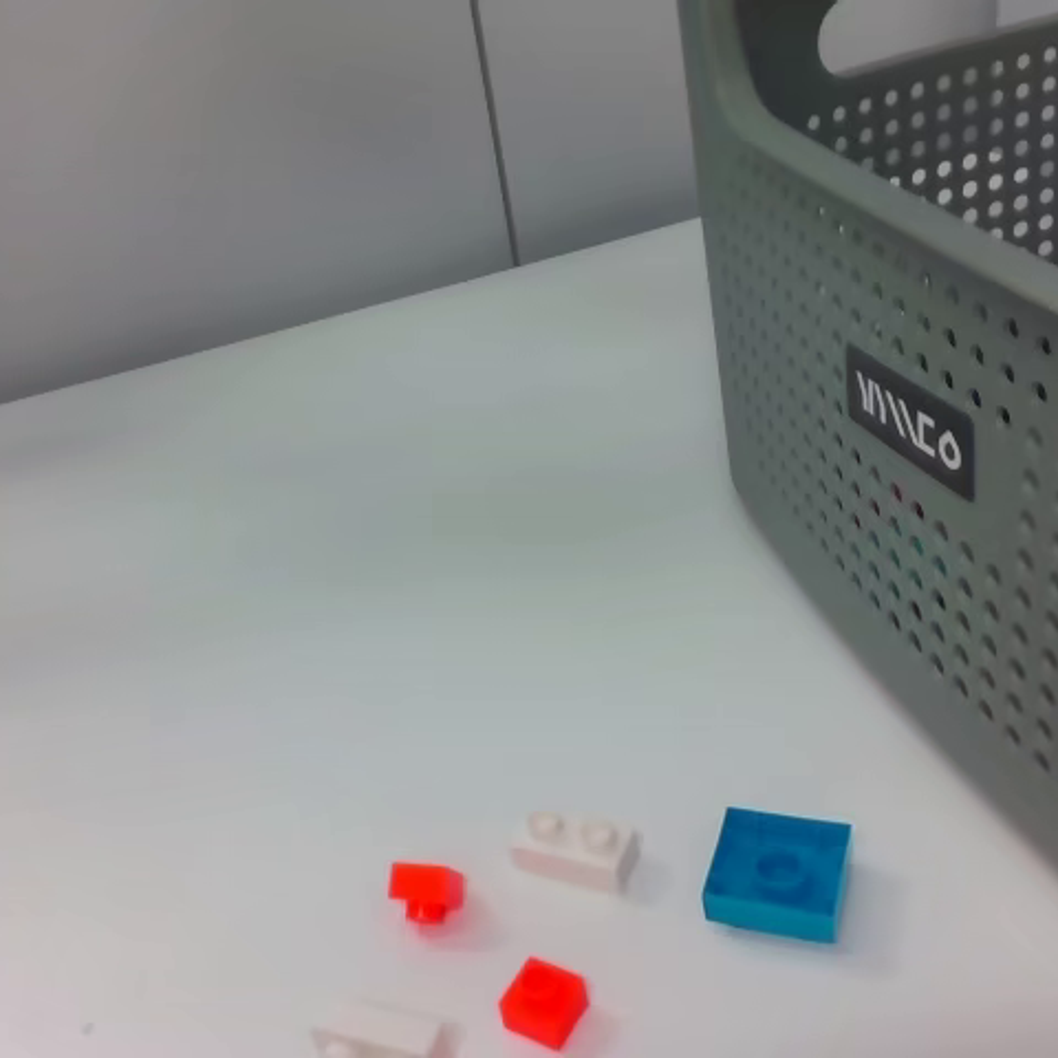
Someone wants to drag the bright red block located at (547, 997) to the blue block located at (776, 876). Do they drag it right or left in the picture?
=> Right.
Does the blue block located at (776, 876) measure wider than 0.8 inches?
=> Yep.
